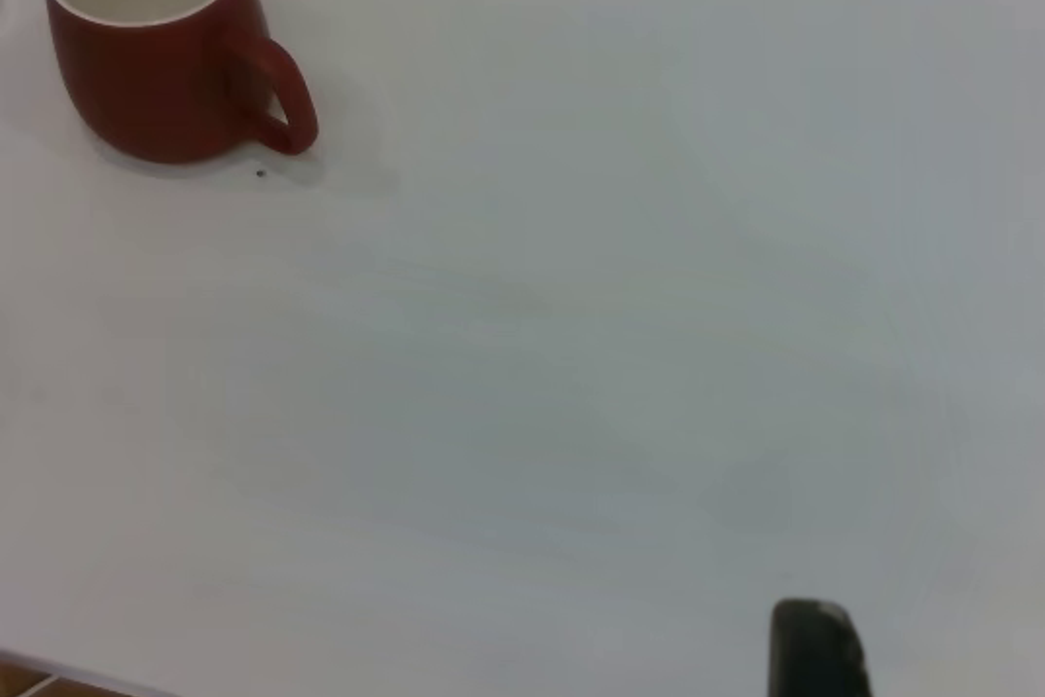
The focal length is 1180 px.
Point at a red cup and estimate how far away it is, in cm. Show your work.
Pixel: (170, 61)
Edges: (70, 97), (258, 3)
Apparent size = √((258 - 70)² + (97 - 3)²) = 210 px
Actual size ≈ 9.4 cm
Depth = focal length × actual size / apparent size = 1180 × 9.4 / 210 = 52.8 cm
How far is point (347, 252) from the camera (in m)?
0.552
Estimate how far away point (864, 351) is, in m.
0.550
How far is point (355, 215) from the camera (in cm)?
56.4
